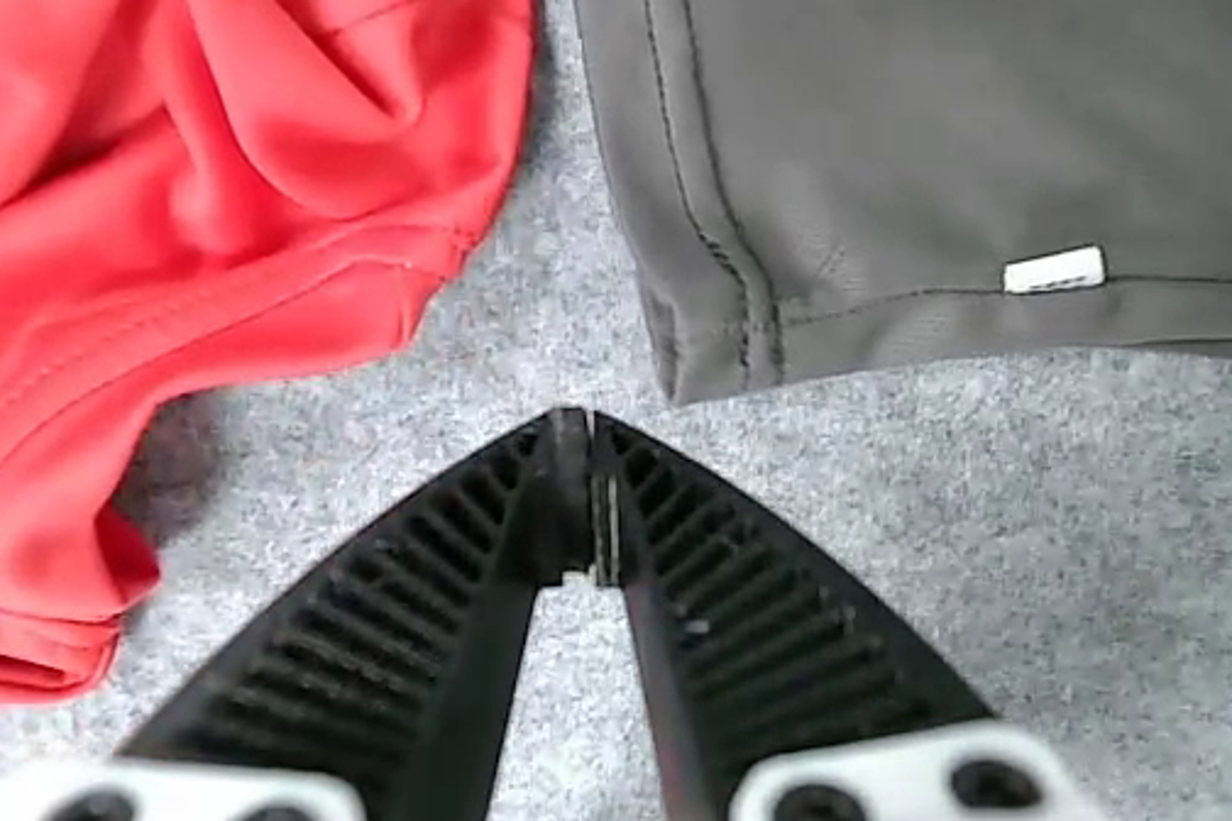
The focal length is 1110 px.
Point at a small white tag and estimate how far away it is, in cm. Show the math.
Pixel: (1081, 267)
Endpoints: (1002, 276), (1104, 265)
Apparent size = √((1104 - 1002)² + (276 - 265)²) = 103 px
Physical size ≈ 1.8 cm
Distance from the camera = focal length · physical size / apparent size = 1110 · 1.8 / 103 = 19.4 cm
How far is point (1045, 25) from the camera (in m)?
0.198
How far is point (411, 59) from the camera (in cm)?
18.8
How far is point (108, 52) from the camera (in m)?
0.180
